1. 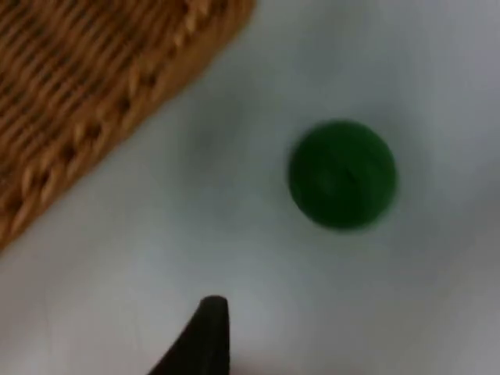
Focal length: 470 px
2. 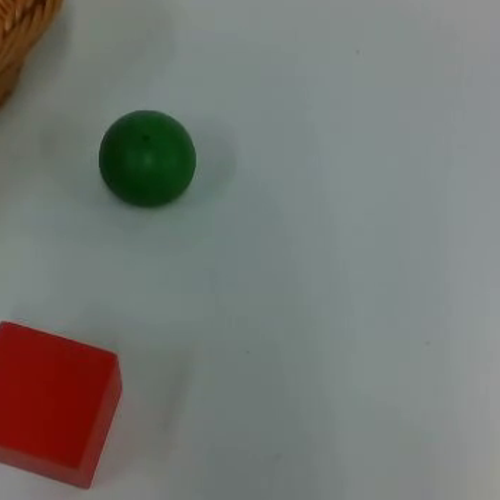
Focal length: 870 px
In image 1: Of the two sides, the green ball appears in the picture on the right.
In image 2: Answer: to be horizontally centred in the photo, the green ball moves right.
